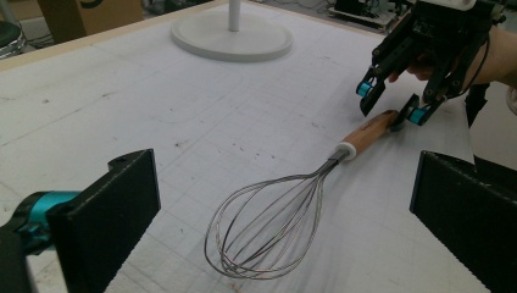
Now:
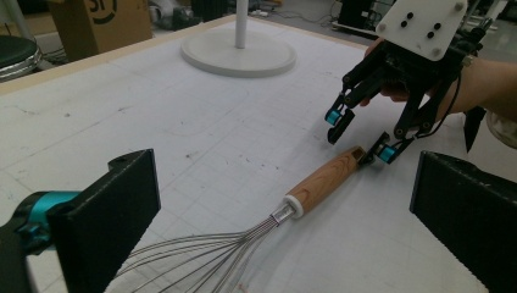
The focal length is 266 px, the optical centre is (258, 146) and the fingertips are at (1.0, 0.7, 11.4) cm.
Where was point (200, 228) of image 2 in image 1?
[190, 223]
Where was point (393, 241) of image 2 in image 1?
[396, 234]
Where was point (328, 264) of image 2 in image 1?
[328, 260]
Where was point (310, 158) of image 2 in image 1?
[308, 146]
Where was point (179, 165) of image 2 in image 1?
[168, 154]
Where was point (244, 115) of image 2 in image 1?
[238, 101]
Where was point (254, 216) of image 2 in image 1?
[247, 209]
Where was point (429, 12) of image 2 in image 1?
out of view
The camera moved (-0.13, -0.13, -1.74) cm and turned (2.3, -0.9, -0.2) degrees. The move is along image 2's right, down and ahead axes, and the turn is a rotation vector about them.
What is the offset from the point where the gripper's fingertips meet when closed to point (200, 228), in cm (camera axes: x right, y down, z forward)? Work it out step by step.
In image 1: (190, 223)
Lens distortion: small
Corrected for the turn = (190, 223) rotated by (-2.3, 0.9, 0.2) degrees = (193, 234)
Shift in x = 193 - 200 = -7 px, too small to triangulate
Estimated depth: about 20.4 cm
Right of the camera = (x - centre x) * depth / focal length = (200 - 258) * 20.4 / 266 = -4.4 cm
Down from the camera = (y - centre y) * depth / focal length = (228 - 146) * 20.4 / 266 = 6.3 cm
Offset = (right, down, depth) - fingertips = (-4.4, 6.3, 20.4) - (1.0, 0.7, 11.4) = (-5.4, 5.6, 9.0) cm
Would the fingertips close on that exact spot? no
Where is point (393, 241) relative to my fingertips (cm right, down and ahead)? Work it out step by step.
In image 1: (396, 234)
Lens distortion: small
Corrected for the turn = (396, 234) rotated by (-2.3, 0.9, 0.2) degrees = (403, 247)
Shift in x = 403 - 393 = 10 px
Pixels from centre = 403 - 258 = 145 px
Depth = (focal length * move right - pixels from centre * move ahead) / shift = (266 * (-0.13) - 145 * (-1.74)) / 10 = (-34.58 - (-252.3)) / 10 = 217.72 / 10 = 21.8 cm
Right of the camera = (x - centre x) * depth / focal length = (393 - 258) * 21.8 / 266 = 11.1 cm
Down from the camera = (y - centre y) * depth / focal length = (241 - 146) * 21.8 / 266 = 7.8 cm
Offset = (right, down, depth) - fingertips = (11.1, 7.8, 21.8) - (1.0, 0.7, 11.4) = (10.1, 7.1, 10.4) cm
Would the fingertips close on that exact spot? no
